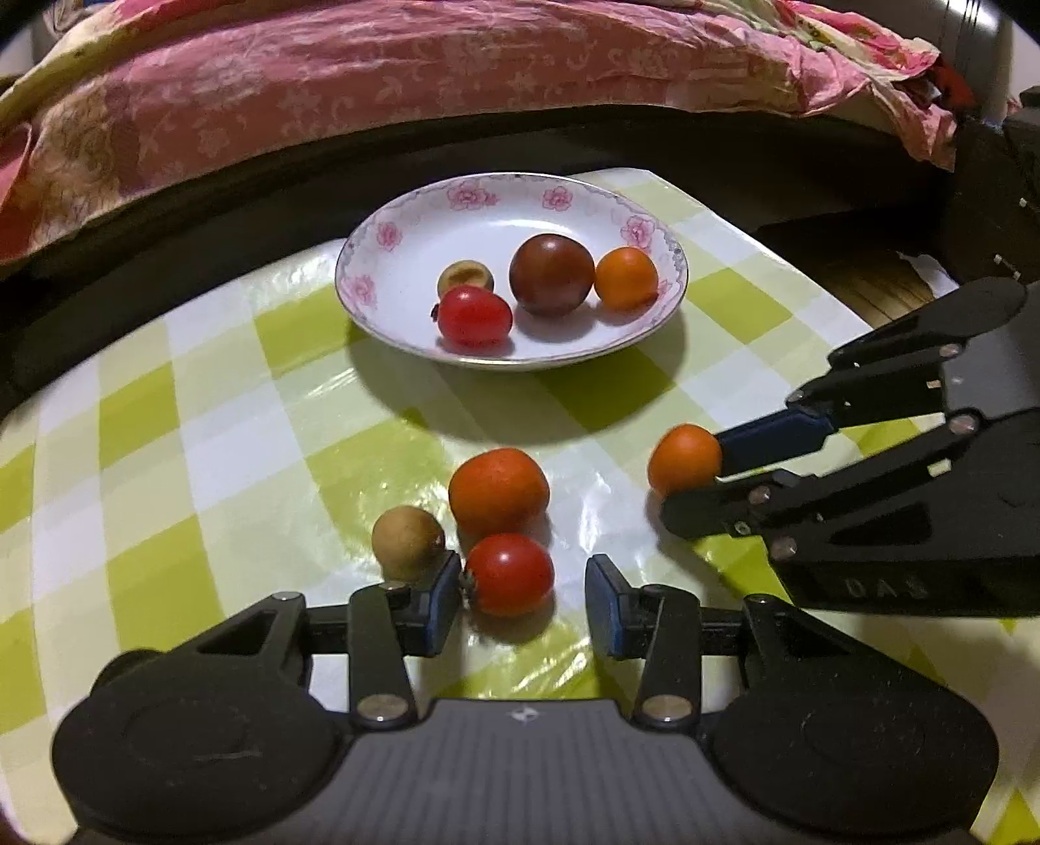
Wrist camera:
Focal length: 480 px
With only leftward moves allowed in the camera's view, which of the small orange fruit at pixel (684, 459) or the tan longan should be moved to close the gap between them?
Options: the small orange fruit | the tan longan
the small orange fruit
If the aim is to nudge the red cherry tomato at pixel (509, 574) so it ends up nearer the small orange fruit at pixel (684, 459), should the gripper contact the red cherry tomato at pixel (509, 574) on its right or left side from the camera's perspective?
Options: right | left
left
